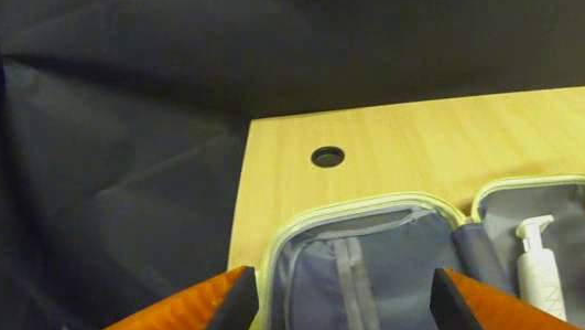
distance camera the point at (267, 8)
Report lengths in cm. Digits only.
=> 51.0
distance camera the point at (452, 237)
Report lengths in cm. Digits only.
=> 35.9
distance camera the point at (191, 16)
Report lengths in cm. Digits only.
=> 51.0
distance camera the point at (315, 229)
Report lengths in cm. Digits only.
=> 41.5
